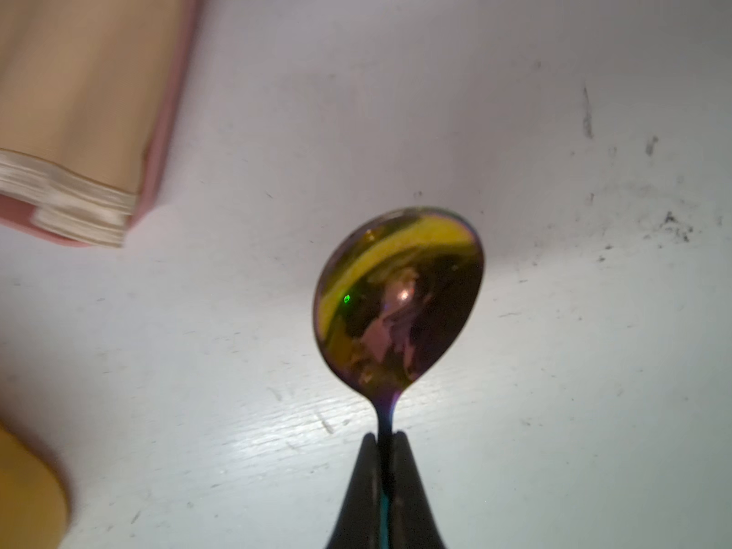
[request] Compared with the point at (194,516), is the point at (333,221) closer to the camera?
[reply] yep
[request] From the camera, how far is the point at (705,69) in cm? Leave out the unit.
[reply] 12.8
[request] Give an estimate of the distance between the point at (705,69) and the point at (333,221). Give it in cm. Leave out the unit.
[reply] 17.5
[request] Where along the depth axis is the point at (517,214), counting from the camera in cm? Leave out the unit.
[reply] 14.0
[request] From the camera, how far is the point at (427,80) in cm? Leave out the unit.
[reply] 13.4
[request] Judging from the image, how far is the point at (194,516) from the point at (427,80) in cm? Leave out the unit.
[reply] 23.9
